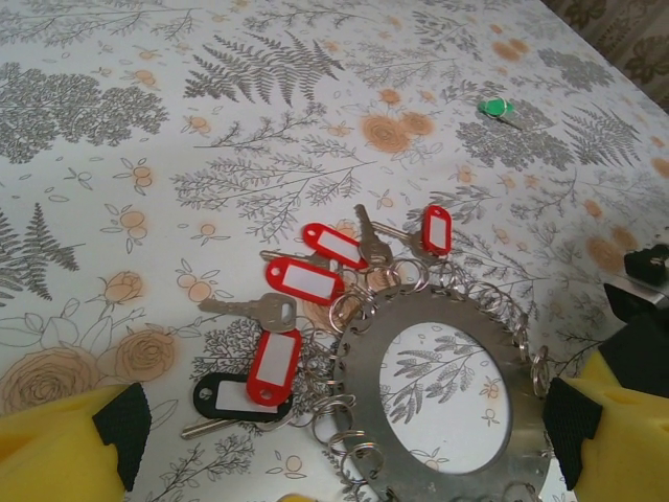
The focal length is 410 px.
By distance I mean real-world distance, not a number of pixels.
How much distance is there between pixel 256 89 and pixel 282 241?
0.487 ft

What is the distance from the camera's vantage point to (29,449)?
6.5 centimetres

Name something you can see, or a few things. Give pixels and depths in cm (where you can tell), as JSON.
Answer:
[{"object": "black-tagged key", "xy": [225, 395], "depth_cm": 20.1}, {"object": "keyring", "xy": [363, 366]}, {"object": "green key", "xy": [493, 107], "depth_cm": 41.9}]

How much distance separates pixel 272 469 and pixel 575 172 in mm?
396

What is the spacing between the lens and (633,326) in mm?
229

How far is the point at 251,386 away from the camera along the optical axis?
7.91 inches

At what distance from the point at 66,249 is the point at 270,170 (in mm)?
135

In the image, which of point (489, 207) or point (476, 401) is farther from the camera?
point (489, 207)

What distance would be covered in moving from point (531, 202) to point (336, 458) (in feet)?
0.913

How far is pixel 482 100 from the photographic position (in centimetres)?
43.2

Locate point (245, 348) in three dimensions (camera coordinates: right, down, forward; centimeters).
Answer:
(-5.0, 5.2, 21.8)

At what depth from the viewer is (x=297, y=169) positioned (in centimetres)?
29.8

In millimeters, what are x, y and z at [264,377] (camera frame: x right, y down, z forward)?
(-37, 64, 206)

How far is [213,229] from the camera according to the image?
251 mm

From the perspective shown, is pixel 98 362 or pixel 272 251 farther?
pixel 272 251

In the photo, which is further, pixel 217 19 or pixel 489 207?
pixel 217 19

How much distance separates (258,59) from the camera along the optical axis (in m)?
0.355

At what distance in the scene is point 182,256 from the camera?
0.771 feet
